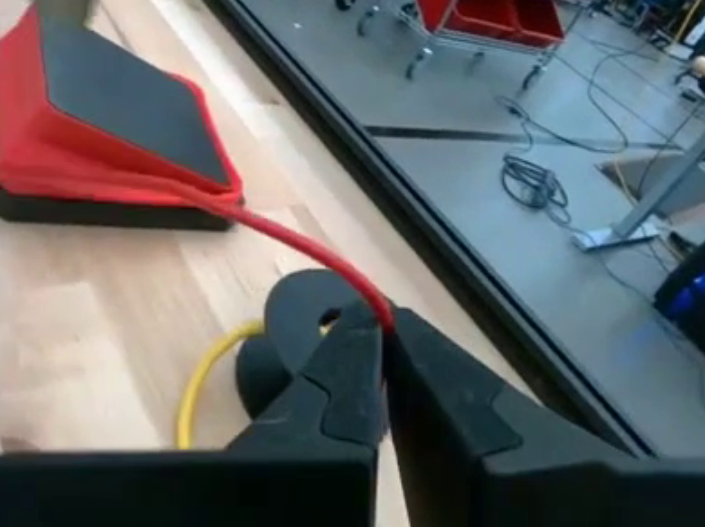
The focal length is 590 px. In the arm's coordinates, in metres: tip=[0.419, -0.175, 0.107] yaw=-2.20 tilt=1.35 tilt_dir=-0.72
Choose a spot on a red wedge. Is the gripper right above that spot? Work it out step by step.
Red wedge: pixel (100, 125)
Going straight down, the gripper lands: below the image
Gap right in the image ≈ -0.088 m
Gap up in the image ≈ 0.139 m
Image right, in the arm's axes = (cos(yaw), sin(yaw)) = (cos(-2.20), sin(-2.20)) = (-0.589, -0.808)
Image up, in the arm's axes = (-sin(yaw), cos(yaw)) = (0.808, -0.589)
Move = gap right × image right + gap up × image up = -0.088 × (-0.589, -0.808) + 0.139 × (0.808, -0.589) = (0.164, -0.011) m
Target = tip + move = (0.419, -0.175) + (0.164, -0.011) = (0.583, -0.186) m
Distance to move = √(0.164² + (-0.011)²) = 0.164 m
Lined up (within 0.02 m)? 0.164 ≥ 0.02, so no
